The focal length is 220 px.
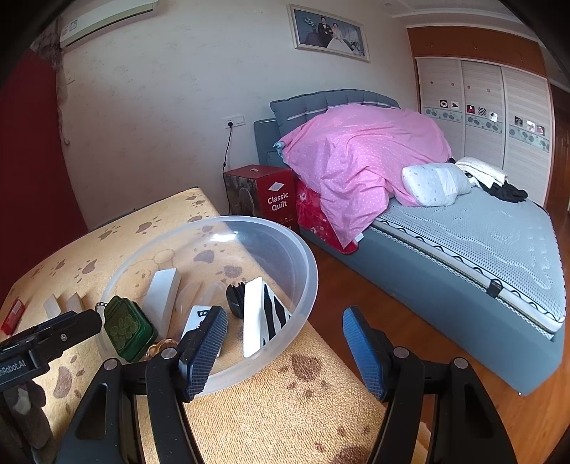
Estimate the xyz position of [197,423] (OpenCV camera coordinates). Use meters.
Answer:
(-0.061, 0.118, 0.108)

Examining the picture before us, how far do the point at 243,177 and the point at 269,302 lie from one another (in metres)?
1.33

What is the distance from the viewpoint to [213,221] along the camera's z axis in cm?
28.1

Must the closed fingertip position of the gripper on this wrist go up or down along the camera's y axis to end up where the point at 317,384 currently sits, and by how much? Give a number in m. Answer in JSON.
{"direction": "down", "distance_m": 0.056}

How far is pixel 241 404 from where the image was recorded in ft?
0.40

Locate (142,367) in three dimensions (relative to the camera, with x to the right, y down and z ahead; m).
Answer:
(-0.059, 0.047, 0.066)

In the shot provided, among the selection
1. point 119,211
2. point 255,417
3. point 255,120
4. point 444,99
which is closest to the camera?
point 255,417

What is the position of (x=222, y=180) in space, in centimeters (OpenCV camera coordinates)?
(-52.5, -58.5, 168.2)

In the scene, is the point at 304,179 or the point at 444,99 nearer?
the point at 304,179

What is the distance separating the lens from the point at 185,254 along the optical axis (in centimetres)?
28.1

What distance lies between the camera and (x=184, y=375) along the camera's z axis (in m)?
0.06

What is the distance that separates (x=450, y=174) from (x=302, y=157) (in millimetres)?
963

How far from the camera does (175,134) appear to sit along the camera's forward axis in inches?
52.30

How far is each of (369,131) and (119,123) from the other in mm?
1692

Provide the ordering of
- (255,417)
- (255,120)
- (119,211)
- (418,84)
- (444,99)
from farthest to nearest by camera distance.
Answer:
(418,84) → (444,99) → (255,120) → (119,211) → (255,417)

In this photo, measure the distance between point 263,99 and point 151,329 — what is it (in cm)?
192.7

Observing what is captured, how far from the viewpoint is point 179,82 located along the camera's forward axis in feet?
3.72

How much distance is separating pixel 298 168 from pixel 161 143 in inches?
40.88

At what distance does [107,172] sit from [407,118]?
236.5cm

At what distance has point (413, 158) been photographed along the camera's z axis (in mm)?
1056

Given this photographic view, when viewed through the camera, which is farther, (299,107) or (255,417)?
(299,107)

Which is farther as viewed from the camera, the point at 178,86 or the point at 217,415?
the point at 178,86

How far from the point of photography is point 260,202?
4.409 feet

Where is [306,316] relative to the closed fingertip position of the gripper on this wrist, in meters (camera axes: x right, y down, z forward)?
(0.013, 0.008, 0.016)

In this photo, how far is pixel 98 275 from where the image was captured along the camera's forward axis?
260mm

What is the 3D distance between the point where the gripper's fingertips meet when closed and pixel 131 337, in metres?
0.13

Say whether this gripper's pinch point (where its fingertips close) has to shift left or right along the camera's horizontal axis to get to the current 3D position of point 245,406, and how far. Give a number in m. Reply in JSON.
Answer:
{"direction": "left", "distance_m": 0.029}
